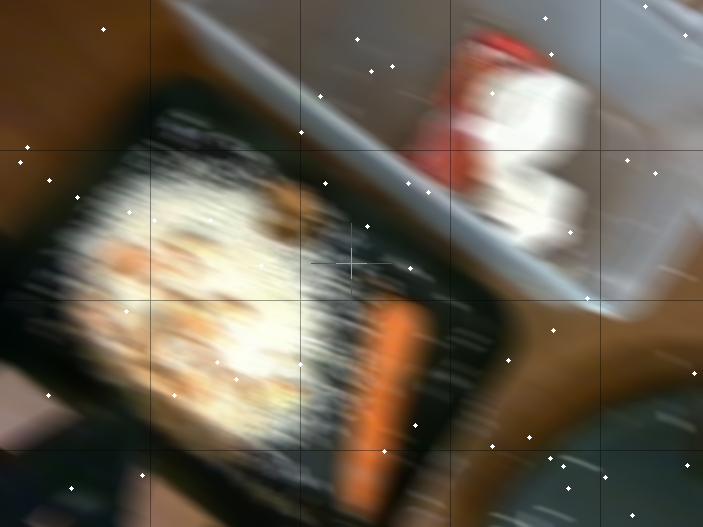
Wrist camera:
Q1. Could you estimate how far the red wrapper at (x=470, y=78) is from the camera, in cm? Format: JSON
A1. {"result_cm": 39.8}

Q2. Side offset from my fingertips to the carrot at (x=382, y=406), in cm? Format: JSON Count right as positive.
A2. {"right_cm": -2.3}

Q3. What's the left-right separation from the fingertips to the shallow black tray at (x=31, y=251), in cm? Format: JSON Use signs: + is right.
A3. {"right_cm": -23.3}

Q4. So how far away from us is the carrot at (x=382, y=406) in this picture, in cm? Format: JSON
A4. {"result_cm": 32.7}

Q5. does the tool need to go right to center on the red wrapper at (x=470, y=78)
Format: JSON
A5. {"result": true}

